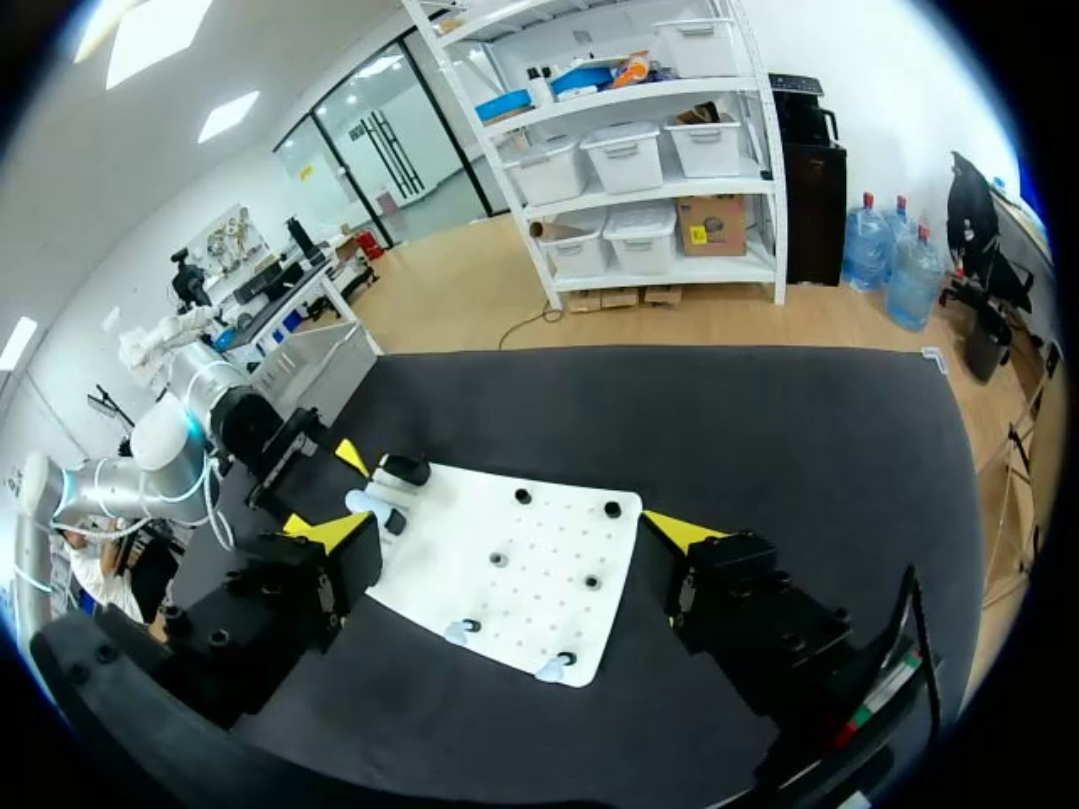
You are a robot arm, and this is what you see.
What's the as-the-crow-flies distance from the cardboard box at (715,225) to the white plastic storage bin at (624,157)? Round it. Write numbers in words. Fifty-three centimetres
